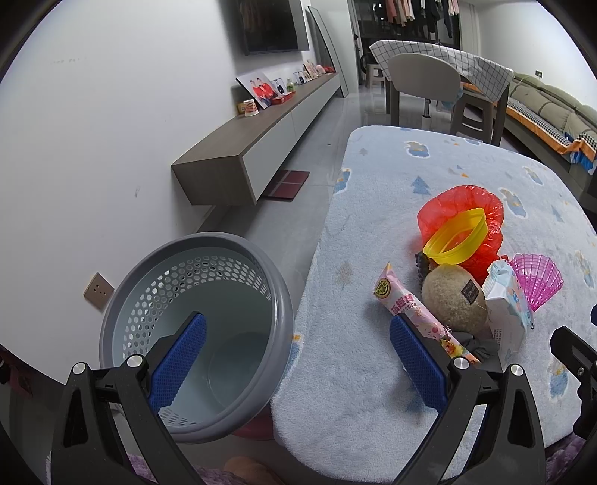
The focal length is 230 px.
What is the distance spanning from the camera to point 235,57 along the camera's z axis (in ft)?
2.981

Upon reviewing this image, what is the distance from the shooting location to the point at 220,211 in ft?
3.488

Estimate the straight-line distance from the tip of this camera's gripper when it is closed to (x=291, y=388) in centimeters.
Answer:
9.5

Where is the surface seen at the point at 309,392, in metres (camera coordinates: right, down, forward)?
(0.008, 0.121, 0.168)

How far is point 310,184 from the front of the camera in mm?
1160

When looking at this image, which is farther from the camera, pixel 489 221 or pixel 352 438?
pixel 489 221

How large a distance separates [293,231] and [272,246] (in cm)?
10.7

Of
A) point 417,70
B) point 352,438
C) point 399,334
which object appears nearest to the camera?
point 399,334

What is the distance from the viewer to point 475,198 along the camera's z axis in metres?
0.191

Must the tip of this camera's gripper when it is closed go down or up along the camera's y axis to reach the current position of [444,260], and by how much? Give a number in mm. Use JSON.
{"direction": "up", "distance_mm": 25}

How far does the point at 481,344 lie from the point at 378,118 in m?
2.253

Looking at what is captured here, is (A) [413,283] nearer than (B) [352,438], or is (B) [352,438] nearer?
(B) [352,438]

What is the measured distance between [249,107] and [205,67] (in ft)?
1.054

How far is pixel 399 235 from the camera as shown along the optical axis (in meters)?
0.269

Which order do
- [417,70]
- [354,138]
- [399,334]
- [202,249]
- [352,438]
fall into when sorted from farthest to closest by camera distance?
[417,70] > [354,138] > [202,249] > [352,438] > [399,334]

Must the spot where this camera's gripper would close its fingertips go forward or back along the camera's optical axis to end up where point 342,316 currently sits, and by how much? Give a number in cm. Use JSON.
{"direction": "forward", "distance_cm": 8.3}

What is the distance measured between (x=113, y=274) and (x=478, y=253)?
0.856 meters

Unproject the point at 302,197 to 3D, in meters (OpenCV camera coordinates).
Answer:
(0.013, -0.253, 1.090)

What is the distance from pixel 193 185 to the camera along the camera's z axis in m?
0.786

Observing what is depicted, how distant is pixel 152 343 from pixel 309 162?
1275 mm

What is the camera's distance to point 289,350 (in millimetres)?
192

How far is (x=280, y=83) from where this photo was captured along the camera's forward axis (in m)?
1.229

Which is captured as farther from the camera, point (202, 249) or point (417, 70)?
point (417, 70)

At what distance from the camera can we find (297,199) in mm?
1085

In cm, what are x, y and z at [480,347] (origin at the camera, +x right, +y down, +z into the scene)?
(16.8, 9.1, 14.8)

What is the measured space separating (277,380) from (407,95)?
397.1 cm

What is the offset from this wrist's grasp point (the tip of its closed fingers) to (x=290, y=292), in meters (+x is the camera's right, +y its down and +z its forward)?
(-0.028, 0.109, 0.634)
